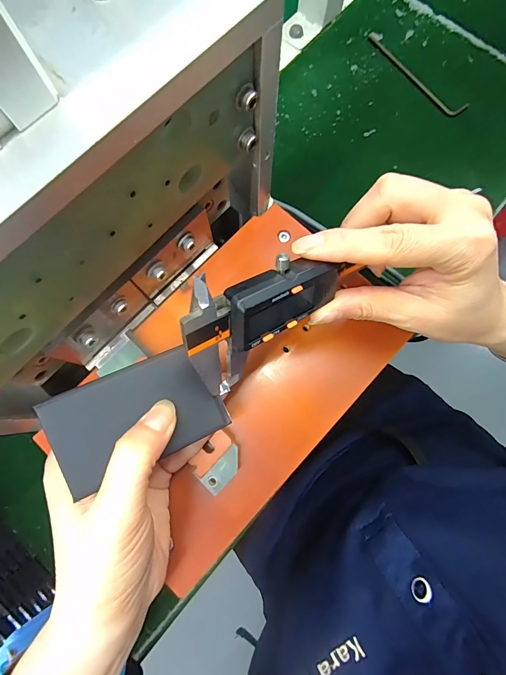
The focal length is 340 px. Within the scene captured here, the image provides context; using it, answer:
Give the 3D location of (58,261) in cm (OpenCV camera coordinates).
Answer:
(-8.0, -3.1, 14.1)

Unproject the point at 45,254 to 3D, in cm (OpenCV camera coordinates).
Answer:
(-8.1, -3.3, 13.4)

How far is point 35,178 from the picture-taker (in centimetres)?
10.7

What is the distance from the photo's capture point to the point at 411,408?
47.0cm

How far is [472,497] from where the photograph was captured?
242 mm

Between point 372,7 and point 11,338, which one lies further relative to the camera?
point 372,7

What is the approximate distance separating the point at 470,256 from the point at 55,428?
0.672 ft

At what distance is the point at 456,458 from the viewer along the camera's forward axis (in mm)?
368

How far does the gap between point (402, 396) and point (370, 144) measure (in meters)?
0.336

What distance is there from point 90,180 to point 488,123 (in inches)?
18.47

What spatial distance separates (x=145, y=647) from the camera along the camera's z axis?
0.296 metres

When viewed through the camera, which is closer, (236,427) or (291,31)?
(236,427)

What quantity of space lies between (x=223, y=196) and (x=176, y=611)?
0.346 m

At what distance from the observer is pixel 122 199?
143 millimetres

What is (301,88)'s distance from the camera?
40.6 cm

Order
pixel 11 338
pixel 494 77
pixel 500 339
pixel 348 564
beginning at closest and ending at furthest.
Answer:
pixel 11 338
pixel 500 339
pixel 348 564
pixel 494 77

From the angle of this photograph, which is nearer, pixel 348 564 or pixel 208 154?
pixel 208 154

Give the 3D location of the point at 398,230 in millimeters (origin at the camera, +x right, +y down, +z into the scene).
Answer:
(65, -48, 154)

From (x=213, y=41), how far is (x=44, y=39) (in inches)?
2.25

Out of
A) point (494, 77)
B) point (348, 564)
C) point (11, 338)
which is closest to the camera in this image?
point (11, 338)

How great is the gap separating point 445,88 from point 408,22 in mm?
107

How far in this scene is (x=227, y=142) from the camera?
0.571ft

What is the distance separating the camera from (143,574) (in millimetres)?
159
